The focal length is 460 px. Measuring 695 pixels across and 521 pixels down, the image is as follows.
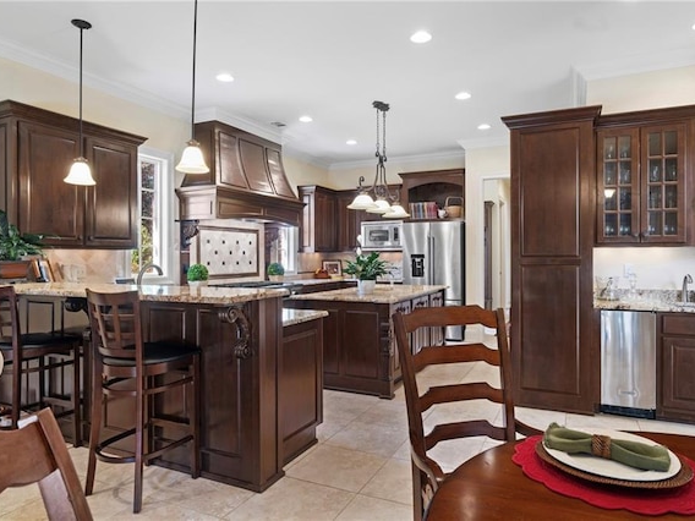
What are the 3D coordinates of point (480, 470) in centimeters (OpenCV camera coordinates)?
(32, 51, 110)

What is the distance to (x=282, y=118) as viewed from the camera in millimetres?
5743

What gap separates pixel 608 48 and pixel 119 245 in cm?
466

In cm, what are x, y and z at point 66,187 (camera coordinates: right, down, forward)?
(-235, -61, 387)

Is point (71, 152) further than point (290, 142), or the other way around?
point (290, 142)

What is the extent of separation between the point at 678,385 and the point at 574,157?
1905 mm

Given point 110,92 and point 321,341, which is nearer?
point 321,341

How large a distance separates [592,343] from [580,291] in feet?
1.36

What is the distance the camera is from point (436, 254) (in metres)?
6.87

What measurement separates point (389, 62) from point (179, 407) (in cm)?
330

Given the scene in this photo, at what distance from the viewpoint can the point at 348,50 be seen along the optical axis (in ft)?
12.7

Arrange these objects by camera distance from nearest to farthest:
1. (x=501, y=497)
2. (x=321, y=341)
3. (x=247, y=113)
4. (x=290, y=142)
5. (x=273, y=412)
(x=501, y=497) → (x=273, y=412) → (x=321, y=341) → (x=247, y=113) → (x=290, y=142)

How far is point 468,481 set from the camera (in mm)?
1048

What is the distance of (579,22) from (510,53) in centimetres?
63

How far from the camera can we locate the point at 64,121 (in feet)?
12.6

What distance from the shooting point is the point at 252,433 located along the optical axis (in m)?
2.49

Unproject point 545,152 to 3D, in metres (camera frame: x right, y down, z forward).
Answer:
(1.61, -0.88, 3.69)

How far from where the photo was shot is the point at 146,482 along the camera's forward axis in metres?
2.59

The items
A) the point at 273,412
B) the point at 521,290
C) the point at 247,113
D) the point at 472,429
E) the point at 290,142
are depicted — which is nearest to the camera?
the point at 472,429

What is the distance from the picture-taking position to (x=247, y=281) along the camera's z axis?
6203 mm

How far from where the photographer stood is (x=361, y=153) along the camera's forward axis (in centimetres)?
765

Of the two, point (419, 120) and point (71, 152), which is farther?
point (419, 120)

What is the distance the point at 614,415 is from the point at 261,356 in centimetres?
291
